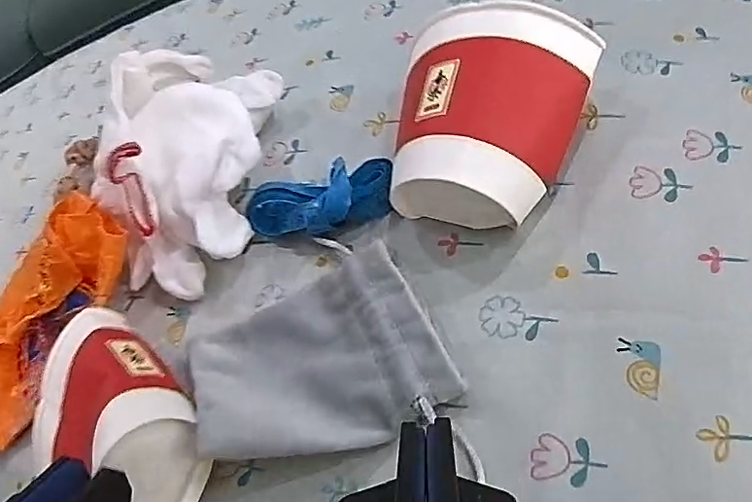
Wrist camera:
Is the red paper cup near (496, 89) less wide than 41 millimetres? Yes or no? no
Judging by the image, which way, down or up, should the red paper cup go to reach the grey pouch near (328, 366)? down
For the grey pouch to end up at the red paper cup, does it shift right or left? right
